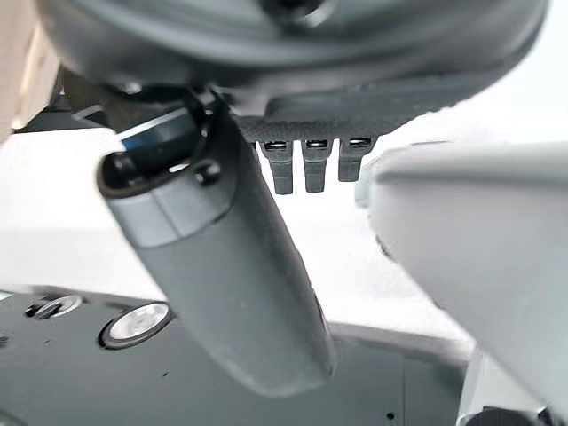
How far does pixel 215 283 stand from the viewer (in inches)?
2.39

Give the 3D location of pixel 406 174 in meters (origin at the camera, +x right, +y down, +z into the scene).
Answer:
(0.045, -0.017, 0.098)

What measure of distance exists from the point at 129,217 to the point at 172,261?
0.012m

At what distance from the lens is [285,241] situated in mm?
73

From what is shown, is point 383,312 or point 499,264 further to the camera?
point 383,312

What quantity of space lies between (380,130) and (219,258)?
0.199ft

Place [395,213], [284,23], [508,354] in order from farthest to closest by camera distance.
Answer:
[395,213] > [508,354] > [284,23]

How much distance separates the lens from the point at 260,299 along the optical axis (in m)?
0.067

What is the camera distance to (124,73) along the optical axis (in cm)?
4.8

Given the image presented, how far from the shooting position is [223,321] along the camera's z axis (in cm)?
6.7

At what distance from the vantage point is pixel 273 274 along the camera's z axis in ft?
0.226

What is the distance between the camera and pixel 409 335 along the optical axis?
55.6cm

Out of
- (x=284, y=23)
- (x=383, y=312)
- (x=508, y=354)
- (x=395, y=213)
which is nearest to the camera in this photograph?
(x=284, y=23)

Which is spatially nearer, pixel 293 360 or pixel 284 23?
pixel 284 23

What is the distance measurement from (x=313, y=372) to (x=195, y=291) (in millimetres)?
53

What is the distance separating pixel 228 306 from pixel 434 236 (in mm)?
67

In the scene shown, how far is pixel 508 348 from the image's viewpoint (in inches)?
2.61

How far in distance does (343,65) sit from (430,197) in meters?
0.056

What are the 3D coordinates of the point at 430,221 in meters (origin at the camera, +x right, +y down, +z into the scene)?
(0.048, 0.000, 0.087)

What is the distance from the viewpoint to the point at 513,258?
8.3cm

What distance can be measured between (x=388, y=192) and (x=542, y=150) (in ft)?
0.147

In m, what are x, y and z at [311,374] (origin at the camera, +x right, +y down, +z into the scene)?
(0.009, 0.051, 0.088)

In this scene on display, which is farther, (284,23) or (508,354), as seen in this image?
(508,354)
